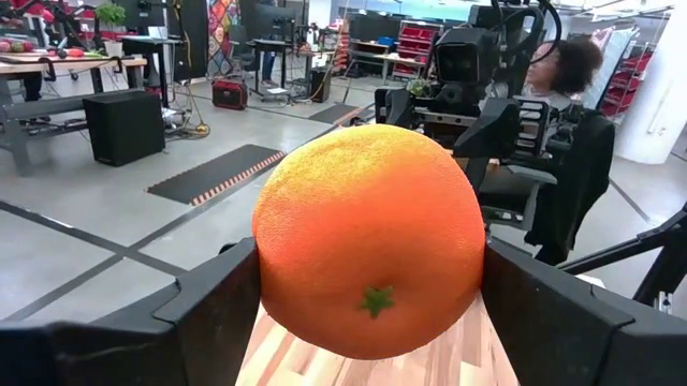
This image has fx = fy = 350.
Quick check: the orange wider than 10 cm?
no
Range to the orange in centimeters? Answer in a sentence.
From the look of it, the orange is 9.0 cm from the camera.
